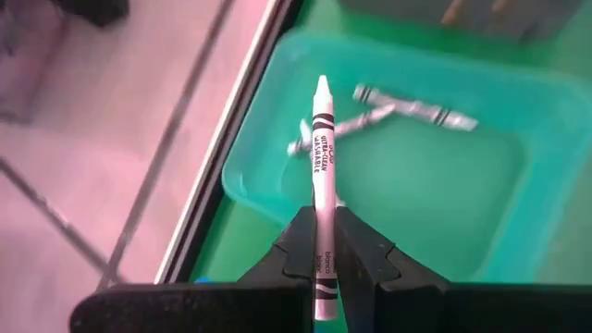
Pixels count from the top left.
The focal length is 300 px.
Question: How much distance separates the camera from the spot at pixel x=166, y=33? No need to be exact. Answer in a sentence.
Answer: Measured from the camera, the spot at pixel x=166, y=33 is 1733 mm away.

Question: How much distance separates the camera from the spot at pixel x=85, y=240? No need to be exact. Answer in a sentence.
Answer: Measured from the camera, the spot at pixel x=85, y=240 is 1696 mm away.

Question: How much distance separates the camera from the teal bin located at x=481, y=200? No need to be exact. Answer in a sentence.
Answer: Measured from the camera, the teal bin located at x=481, y=200 is 202 mm away.

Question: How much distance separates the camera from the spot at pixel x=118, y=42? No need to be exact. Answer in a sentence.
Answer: Measured from the camera, the spot at pixel x=118, y=42 is 1921 mm away.

